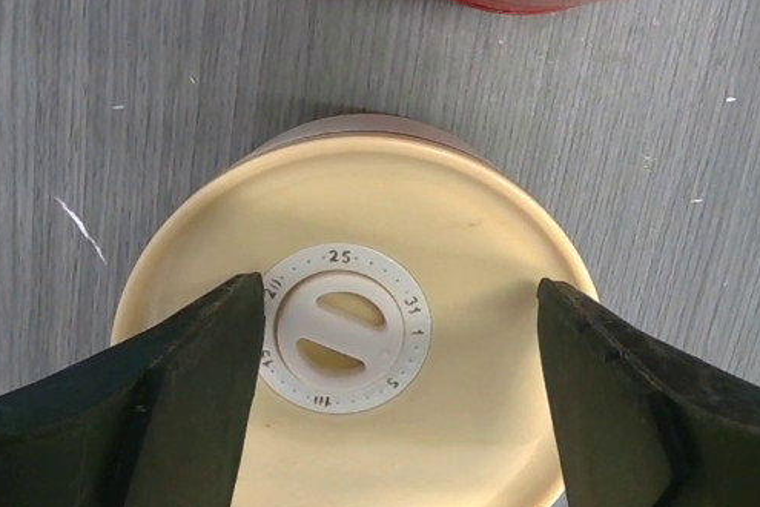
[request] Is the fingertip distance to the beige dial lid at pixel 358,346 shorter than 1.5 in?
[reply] Yes
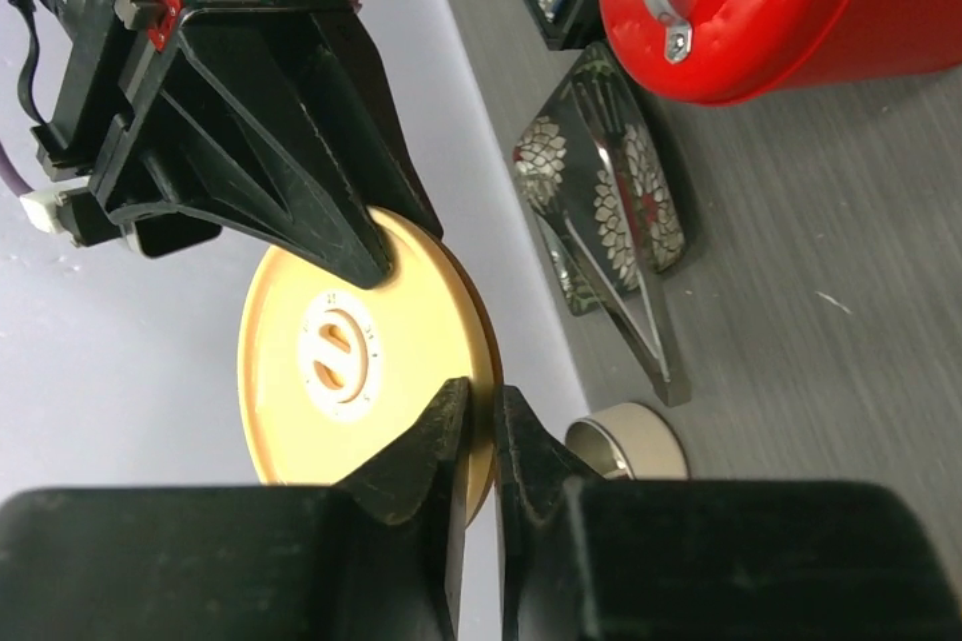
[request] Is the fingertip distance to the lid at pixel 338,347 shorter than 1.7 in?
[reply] No
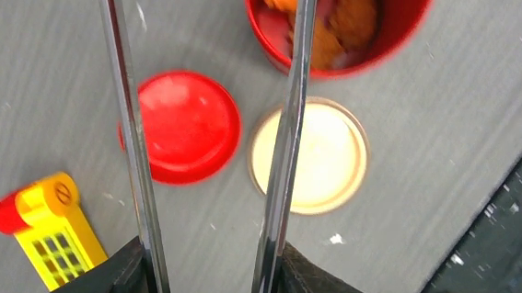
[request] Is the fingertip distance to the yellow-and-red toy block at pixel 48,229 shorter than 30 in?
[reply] Yes
